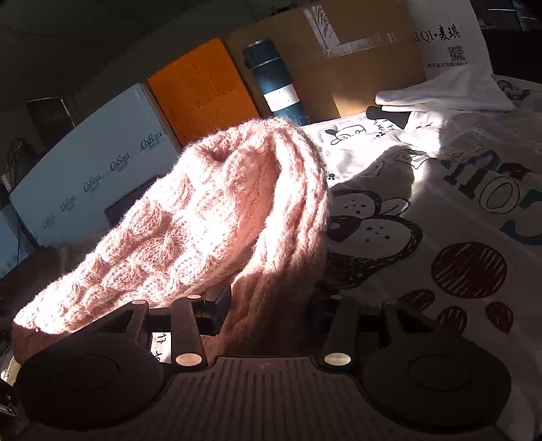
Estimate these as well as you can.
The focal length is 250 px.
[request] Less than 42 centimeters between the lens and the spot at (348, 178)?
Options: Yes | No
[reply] Yes
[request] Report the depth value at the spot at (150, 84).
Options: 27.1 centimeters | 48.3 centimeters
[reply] 48.3 centimeters
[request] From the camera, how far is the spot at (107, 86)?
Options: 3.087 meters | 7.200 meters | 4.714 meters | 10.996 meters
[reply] 3.087 meters
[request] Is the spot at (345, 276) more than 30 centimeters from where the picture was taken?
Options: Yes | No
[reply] No
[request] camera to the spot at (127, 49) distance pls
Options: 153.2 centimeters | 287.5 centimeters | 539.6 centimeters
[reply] 287.5 centimeters
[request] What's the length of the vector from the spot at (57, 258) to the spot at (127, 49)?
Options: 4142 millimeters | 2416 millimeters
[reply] 4142 millimeters
